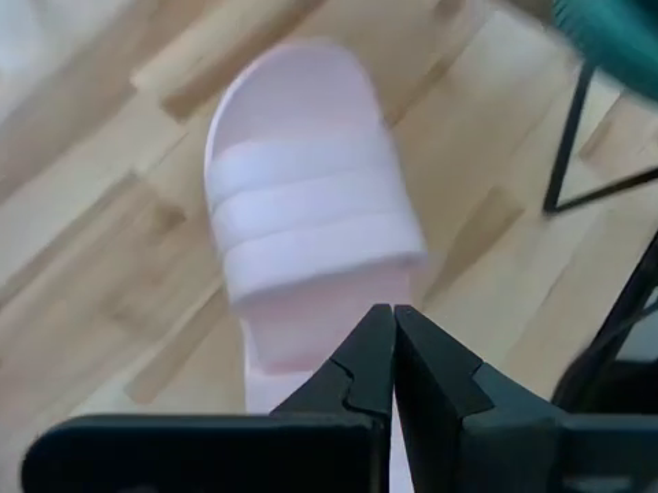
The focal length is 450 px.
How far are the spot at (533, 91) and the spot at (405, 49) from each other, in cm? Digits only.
12.2
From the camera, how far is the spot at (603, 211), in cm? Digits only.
36.7
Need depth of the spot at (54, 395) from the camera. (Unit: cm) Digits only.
24.8
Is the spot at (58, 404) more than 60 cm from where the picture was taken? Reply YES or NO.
NO.
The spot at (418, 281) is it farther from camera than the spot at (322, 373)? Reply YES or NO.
YES.
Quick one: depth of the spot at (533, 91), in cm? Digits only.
37.3
